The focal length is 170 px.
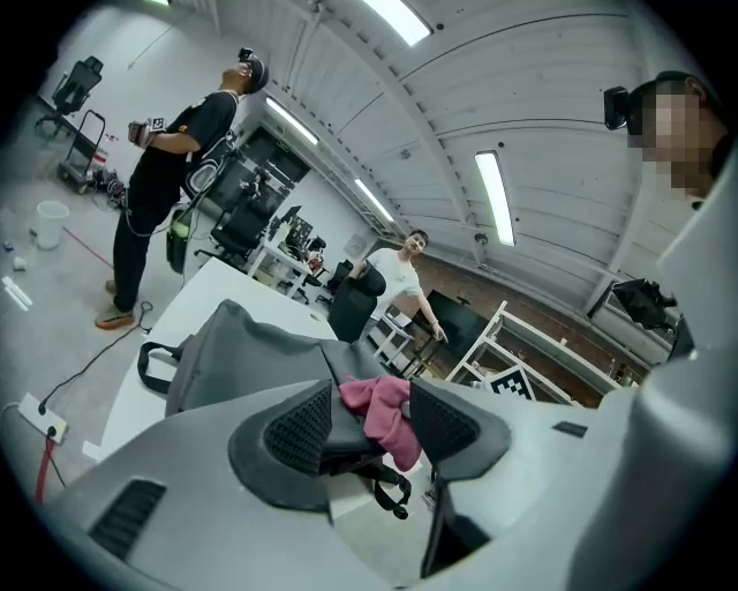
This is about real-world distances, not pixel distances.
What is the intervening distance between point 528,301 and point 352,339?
297.9 centimetres

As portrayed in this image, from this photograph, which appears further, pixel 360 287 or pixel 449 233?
pixel 449 233

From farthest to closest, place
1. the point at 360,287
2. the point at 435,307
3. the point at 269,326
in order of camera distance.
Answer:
1. the point at 435,307
2. the point at 360,287
3. the point at 269,326

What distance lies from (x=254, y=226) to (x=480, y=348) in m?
3.887

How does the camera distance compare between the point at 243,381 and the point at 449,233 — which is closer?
the point at 243,381

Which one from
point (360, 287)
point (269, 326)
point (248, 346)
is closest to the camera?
point (248, 346)

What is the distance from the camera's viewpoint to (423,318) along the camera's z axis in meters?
3.088

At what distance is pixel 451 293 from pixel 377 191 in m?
2.748

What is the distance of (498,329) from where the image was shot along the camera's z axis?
2.428 meters

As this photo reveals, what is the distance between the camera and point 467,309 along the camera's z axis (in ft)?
8.561

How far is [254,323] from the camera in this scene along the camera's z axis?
0.995ft

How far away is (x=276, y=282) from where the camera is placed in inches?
114.83

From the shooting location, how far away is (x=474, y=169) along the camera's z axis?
5.420ft

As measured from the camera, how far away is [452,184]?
1972mm

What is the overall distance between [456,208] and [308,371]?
9.125ft

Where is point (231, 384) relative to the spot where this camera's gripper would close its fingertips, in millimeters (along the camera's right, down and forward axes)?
(-173, 53, 50)

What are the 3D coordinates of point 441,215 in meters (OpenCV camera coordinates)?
(1.345, -1.527, 3.057)

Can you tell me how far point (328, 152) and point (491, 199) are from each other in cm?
372.6

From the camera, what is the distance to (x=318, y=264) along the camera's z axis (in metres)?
3.236

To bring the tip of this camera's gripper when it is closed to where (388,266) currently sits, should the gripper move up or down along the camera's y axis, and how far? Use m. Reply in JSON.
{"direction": "up", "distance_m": 0.305}

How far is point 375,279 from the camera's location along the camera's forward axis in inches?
42.99

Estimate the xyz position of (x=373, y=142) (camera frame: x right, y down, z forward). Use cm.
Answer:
(3.3, -250.3, 233.6)

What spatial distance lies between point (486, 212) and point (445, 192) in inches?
27.57

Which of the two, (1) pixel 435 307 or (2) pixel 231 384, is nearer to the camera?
(2) pixel 231 384

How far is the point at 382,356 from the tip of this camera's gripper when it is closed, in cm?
377.6

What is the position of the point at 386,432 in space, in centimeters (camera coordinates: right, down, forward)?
(2.3, 19.7, 21.1)

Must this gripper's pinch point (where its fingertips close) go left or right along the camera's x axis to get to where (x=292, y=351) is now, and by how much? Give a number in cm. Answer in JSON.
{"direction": "left", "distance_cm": 17.3}
